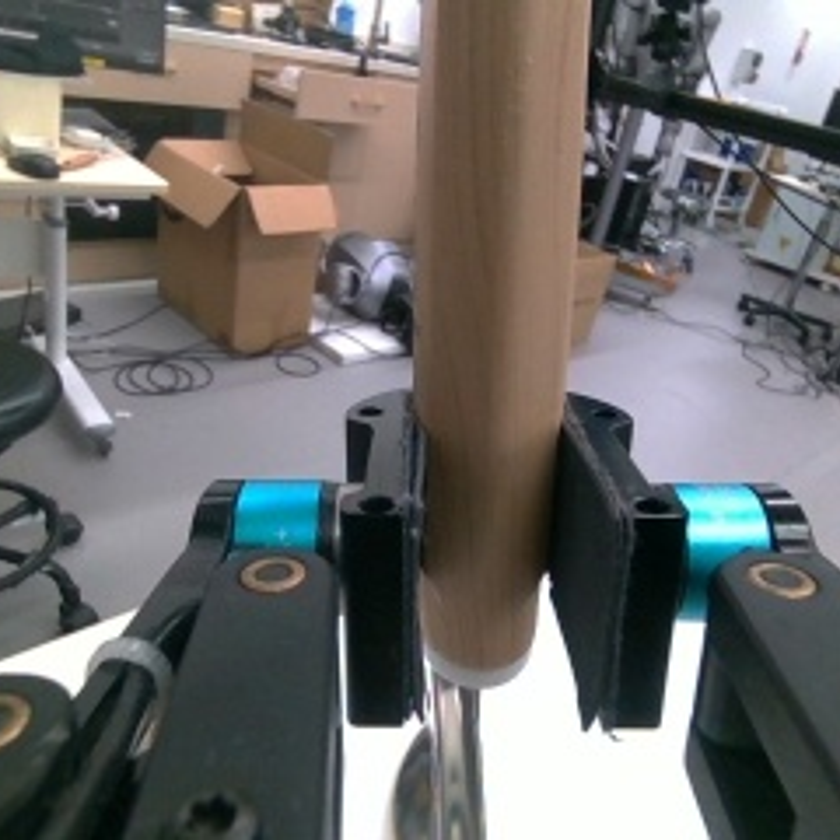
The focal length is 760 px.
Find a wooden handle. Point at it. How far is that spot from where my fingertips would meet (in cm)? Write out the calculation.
Where the fingertips would meet: at (474, 469), depth ≈ 11.4 cm
Wooden handle: at (505, 57), depth ≈ 8.2 cm
Ahead = object depth − fingertip depth = 8.2 − 11.4 = -3.2 cm
Right of the fingertips ≈ 0.1 cm
Down from the fingertips ≈ -4.7 cm
Distance = √(ahead² + right² + down²) = √((-3.2)² + 0.1² + (-4.7)²) = 5.7 cm
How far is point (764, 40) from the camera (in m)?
4.618
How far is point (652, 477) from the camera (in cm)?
217.0
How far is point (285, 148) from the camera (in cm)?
246.6
